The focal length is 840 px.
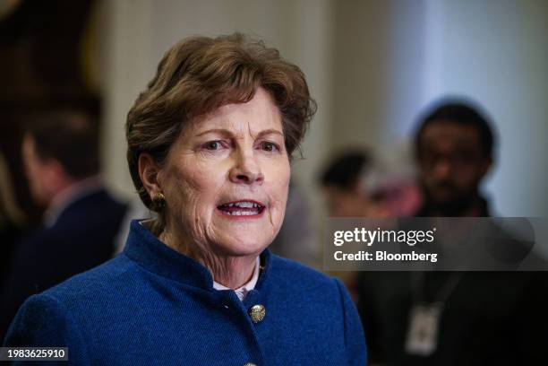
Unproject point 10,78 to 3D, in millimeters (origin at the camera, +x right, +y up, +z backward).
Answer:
(-1767, 699, -5652)

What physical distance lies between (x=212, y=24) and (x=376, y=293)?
172 cm

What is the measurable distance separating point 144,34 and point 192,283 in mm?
2440

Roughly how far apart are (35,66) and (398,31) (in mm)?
2476

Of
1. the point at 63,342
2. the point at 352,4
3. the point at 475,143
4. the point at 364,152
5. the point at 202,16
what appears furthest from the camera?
the point at 352,4

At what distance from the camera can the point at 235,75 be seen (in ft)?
5.71

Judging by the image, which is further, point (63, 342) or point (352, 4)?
point (352, 4)

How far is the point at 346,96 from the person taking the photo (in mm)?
6012

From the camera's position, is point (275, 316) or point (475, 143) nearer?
point (275, 316)

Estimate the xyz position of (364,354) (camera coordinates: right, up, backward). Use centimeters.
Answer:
(22, -41, -200)

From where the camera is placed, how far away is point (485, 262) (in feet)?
7.38

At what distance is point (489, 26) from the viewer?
4.50 meters

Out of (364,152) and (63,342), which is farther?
(364,152)

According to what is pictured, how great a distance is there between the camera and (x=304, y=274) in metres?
2.03

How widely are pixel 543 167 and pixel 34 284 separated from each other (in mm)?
1926

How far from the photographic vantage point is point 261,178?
1750 millimetres

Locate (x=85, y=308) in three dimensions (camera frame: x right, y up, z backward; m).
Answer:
(-0.38, -0.25, -1.68)

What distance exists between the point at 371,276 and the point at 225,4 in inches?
73.0

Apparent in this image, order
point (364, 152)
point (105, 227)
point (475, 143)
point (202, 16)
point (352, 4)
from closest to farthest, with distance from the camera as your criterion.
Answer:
point (475, 143)
point (105, 227)
point (202, 16)
point (364, 152)
point (352, 4)

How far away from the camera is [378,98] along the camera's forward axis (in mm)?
5949

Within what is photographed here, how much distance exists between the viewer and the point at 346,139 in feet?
19.5

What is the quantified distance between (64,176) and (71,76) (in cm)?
249

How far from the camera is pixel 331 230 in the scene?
6.87 ft
